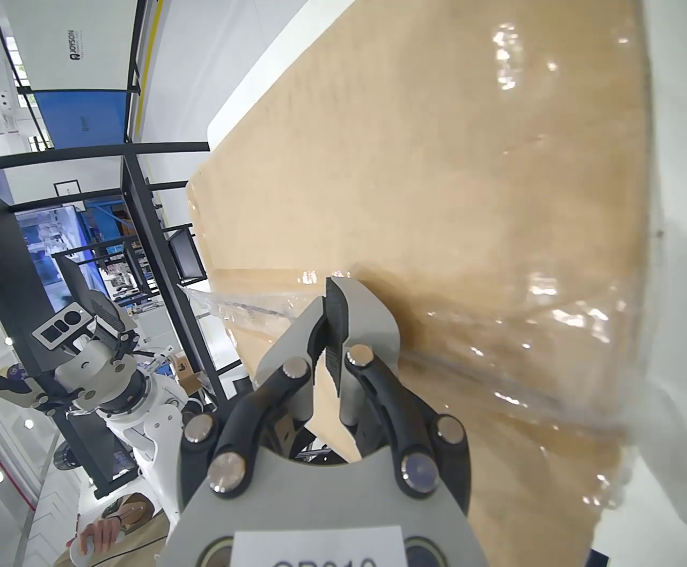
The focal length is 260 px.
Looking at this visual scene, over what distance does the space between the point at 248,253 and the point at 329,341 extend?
0.119 m

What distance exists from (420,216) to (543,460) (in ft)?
0.310

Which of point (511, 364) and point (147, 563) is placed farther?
point (147, 563)

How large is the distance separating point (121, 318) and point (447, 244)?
1.042 ft

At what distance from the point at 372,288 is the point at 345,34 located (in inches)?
3.86

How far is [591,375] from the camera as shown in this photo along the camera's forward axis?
68 mm

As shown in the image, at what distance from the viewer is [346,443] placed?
18.5cm

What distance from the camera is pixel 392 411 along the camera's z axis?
0.224 ft

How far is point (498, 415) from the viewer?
92 millimetres

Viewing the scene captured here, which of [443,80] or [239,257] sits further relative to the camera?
[239,257]

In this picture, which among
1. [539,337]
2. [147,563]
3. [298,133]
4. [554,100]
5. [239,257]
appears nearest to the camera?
[554,100]

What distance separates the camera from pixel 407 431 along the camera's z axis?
63mm

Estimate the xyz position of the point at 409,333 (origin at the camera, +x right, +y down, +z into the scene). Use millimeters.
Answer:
(32, 22, 113)

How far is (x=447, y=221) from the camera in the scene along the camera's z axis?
8.4cm

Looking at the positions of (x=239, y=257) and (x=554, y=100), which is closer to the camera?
(x=554, y=100)

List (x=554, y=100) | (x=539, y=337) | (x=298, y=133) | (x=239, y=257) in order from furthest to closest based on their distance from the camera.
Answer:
(x=239, y=257) → (x=298, y=133) → (x=539, y=337) → (x=554, y=100)

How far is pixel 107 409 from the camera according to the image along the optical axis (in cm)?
32.0

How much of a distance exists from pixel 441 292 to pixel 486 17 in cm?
7.9

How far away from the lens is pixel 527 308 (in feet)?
0.245

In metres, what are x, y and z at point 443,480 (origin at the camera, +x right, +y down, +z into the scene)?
(0.025, 0.045, 0.059)

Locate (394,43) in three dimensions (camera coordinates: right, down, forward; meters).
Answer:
(0.018, -0.074, 0.074)

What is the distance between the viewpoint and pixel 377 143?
0.301 ft

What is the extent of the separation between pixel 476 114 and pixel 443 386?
0.099 metres
